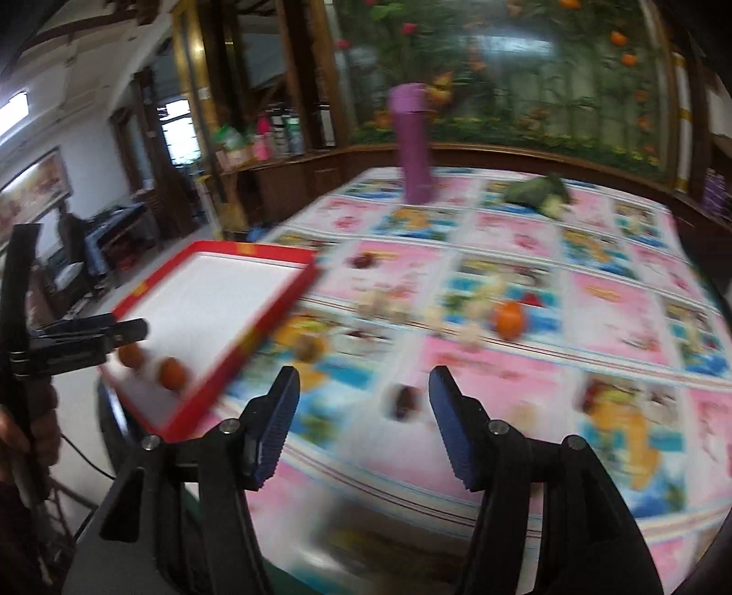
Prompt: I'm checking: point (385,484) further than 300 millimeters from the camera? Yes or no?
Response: no

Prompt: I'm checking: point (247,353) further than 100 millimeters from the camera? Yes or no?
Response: yes

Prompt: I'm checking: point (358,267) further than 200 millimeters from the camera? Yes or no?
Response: yes

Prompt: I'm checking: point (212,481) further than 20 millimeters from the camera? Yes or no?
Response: yes

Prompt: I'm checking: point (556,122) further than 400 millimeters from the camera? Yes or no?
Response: yes

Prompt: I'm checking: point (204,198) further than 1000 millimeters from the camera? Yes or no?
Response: yes

